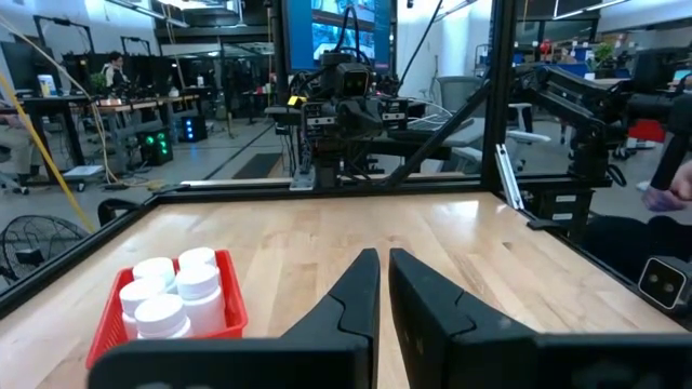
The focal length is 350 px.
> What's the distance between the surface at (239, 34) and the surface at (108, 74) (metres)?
about 1.65 metres
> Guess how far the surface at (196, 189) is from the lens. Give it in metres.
about 0.79 metres
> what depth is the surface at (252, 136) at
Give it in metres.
about 4.55 metres
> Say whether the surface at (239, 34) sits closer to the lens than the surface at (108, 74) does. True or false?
false
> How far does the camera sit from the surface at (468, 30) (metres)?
about 3.09 metres
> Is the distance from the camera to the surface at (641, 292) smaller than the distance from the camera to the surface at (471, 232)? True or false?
true
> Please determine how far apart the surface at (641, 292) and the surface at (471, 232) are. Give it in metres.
about 0.23 metres
